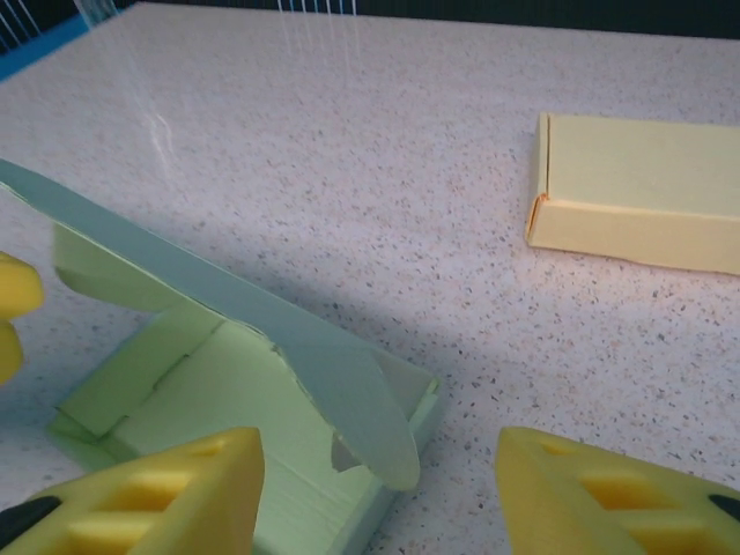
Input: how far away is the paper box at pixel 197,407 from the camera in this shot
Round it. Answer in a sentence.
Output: Relative to the camera, the paper box at pixel 197,407 sits at a depth of 25 centimetres.
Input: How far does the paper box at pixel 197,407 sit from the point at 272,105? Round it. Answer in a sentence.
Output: In the real scene, the point at 272,105 and the paper box at pixel 197,407 are separated by 32 centimetres, point to point.
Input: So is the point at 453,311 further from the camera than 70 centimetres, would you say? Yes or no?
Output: No
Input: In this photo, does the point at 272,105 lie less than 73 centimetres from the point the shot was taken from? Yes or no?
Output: Yes
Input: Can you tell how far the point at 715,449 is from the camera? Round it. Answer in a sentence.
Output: The point at 715,449 lies at roughly 21 centimetres from the camera.
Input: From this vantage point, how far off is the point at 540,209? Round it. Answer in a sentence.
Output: The distance between the lens and the point at 540,209 is 28 centimetres.
